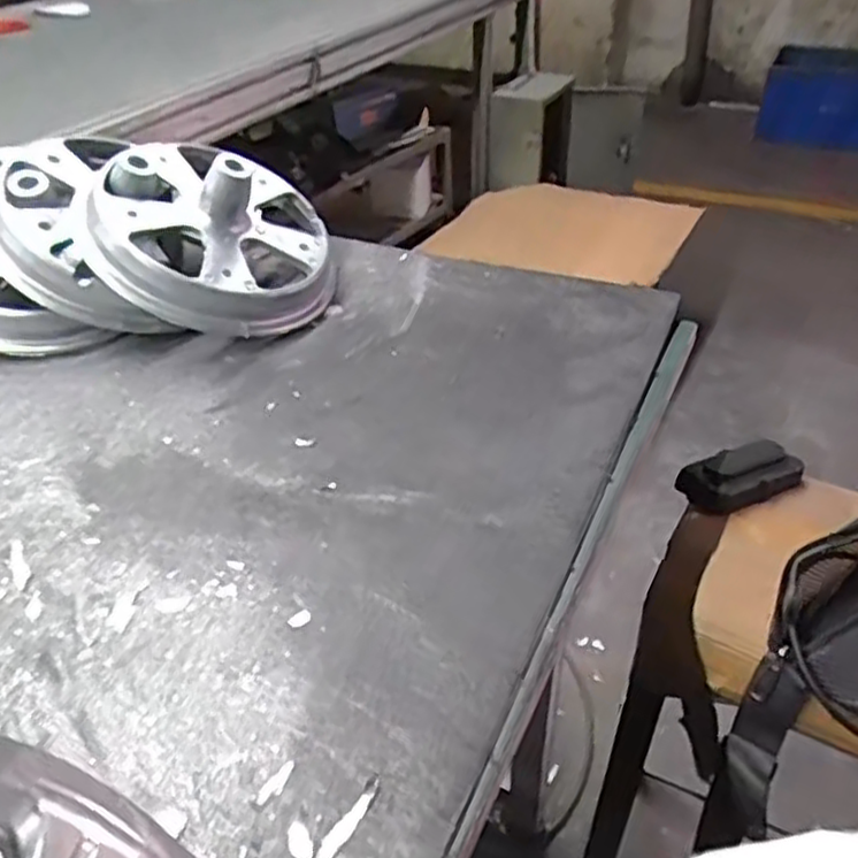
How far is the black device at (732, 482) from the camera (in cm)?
66.1
